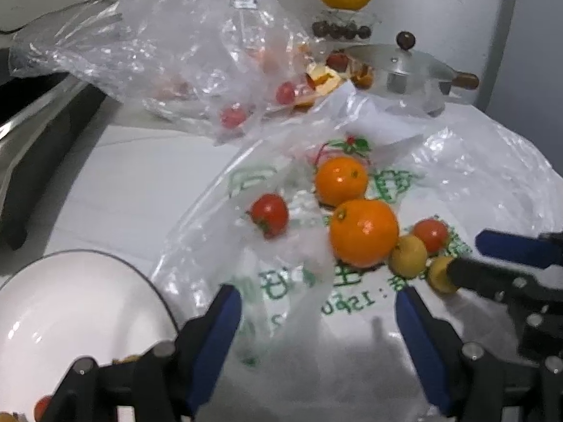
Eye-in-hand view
Side to side, the width of the orange at 364,226 is about 0.04 meters.
The distance separating the small yellow fruit at 407,261 and the orange at 364,226 is roughly 0.04 meters.
The orange at 364,226 appears at a camera distance of 0.17 meters.
